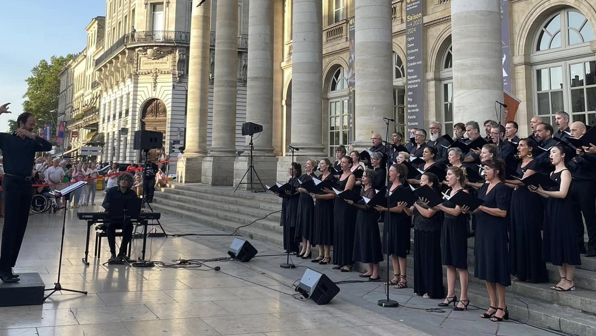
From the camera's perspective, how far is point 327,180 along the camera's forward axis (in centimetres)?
915

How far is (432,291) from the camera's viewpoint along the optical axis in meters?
6.83

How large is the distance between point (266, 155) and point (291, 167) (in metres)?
9.21

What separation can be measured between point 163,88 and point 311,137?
1038 inches

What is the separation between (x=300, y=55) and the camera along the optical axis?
15888 millimetres

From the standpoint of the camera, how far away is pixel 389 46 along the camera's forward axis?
510 inches

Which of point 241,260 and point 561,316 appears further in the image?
point 241,260

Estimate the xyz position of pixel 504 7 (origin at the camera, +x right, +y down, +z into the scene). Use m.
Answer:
(6.54, -5.07, 16.20)

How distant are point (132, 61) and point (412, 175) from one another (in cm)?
3663

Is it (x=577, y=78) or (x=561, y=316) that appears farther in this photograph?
(x=577, y=78)

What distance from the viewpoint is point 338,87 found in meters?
24.3

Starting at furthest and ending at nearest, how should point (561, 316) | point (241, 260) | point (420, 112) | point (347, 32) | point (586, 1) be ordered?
point (347, 32) > point (420, 112) > point (586, 1) > point (241, 260) > point (561, 316)

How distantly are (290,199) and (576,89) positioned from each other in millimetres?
9869

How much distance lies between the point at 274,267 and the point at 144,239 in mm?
2327

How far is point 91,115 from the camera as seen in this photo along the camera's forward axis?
5572 centimetres

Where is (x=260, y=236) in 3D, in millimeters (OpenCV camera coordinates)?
(-909, 1684, 12296)

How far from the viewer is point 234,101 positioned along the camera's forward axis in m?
21.7

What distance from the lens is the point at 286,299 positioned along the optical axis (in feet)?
21.7

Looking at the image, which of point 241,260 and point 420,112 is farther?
point 420,112

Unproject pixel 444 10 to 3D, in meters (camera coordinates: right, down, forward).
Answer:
(5.22, -5.63, 18.18)

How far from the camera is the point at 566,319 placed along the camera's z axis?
536 cm

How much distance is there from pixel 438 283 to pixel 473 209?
4.60 feet

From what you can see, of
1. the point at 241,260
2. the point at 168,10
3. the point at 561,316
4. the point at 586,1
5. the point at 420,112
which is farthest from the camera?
the point at 168,10
